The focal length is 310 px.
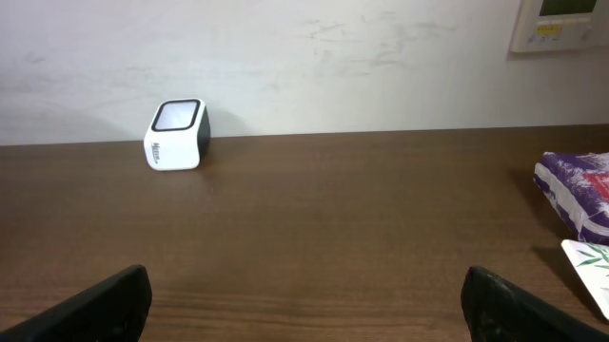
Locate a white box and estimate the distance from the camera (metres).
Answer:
(178, 134), 0.505 metres

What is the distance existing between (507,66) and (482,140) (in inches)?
5.47

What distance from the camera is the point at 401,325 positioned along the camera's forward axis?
26.2 centimetres

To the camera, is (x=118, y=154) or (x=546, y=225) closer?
(x=546, y=225)

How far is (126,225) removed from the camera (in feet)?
1.336

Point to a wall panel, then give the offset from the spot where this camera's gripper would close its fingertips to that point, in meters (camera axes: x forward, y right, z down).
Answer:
(561,24), offset (0.407, 0.427, -0.274)

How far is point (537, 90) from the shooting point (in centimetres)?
56.8

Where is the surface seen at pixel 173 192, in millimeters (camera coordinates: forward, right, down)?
(471, -196, 34)

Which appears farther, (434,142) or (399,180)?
(434,142)

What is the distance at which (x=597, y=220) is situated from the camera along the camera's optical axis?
0.973 feet

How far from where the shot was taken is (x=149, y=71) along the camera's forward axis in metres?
0.589

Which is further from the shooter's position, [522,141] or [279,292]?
[522,141]

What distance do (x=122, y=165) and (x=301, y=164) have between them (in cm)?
32.9

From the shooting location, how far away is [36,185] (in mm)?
517

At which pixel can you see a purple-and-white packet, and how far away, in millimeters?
(578, 194), 325 millimeters

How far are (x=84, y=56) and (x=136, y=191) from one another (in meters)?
0.311

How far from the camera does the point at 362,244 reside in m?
0.349

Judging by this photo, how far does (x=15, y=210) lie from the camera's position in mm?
454

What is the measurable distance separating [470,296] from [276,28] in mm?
545

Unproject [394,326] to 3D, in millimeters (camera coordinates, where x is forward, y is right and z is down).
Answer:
(261, 79, 134)
